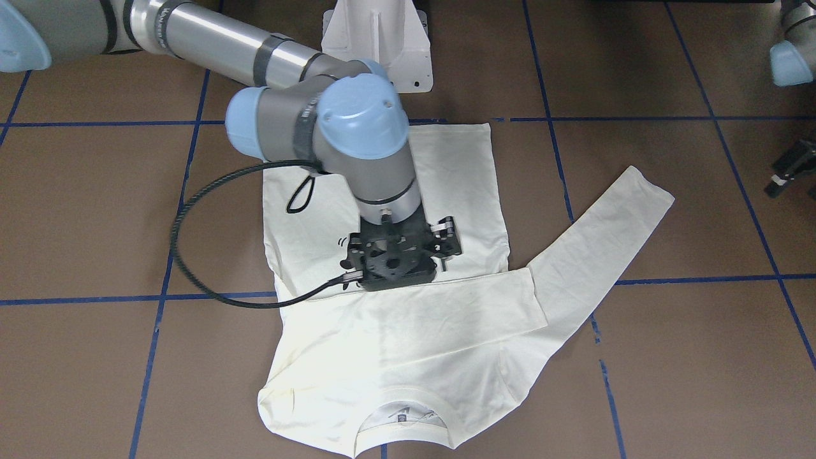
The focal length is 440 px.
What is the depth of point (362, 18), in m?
0.931
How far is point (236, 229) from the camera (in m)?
0.874
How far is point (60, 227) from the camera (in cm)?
85.3
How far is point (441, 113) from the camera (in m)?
1.019
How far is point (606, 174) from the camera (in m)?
0.966
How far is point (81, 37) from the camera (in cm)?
56.9
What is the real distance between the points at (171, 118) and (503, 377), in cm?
87.9
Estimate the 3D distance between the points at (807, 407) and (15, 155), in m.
1.606
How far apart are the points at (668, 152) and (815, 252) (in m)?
0.350
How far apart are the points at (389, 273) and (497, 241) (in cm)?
45.9
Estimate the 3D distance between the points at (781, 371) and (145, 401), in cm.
112.6
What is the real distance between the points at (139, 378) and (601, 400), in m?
0.794
